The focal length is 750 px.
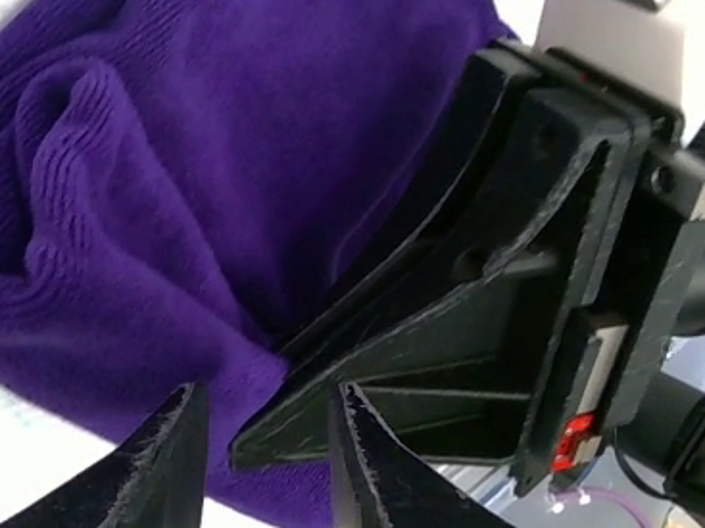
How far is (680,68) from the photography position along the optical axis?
0.165m

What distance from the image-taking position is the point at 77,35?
0.167 metres

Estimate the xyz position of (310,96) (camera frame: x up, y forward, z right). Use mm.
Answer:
(50, 222, -13)

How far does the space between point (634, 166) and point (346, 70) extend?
9.5cm

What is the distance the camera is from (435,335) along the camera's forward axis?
0.191m

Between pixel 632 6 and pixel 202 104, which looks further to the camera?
pixel 202 104

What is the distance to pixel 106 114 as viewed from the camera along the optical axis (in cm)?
15.4

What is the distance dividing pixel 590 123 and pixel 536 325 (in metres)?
0.053

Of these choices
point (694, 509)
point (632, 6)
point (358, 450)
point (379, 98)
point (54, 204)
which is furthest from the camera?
point (694, 509)

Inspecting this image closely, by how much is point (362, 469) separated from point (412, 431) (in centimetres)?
11.3

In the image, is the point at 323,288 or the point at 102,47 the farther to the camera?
the point at 323,288

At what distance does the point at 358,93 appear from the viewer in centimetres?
23.4

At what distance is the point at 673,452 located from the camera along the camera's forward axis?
0.482 meters

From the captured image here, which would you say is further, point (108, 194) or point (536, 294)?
point (536, 294)

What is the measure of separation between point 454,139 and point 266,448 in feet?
0.307

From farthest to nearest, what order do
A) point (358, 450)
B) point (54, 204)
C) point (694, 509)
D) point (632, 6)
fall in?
1. point (694, 509)
2. point (632, 6)
3. point (54, 204)
4. point (358, 450)

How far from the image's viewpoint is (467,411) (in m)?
0.210

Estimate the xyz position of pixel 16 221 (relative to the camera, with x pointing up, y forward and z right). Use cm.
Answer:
(0.9, 15.7, -7.3)

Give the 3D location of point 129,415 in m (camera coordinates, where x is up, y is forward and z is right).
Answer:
(-0.037, 0.181, -0.055)

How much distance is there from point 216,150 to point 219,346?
55 millimetres

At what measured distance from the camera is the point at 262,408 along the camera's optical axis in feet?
0.626

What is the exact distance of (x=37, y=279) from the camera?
0.151m
